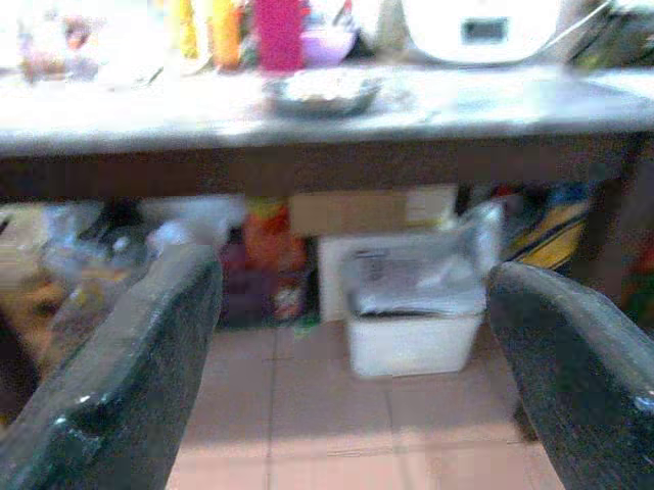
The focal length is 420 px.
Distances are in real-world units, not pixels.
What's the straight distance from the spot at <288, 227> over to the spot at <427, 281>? 38.7 centimetres
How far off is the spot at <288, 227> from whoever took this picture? It's 110.3 centimetres away.
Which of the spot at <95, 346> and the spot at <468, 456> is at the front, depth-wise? It's the spot at <95, 346>.
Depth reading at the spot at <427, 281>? Around 96.8 centimetres.
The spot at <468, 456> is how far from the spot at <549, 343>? Looks like 95.5 centimetres.
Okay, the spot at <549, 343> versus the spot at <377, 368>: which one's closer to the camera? The spot at <549, 343> sits closer.
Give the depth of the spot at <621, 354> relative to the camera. About 6.2 centimetres from the camera.
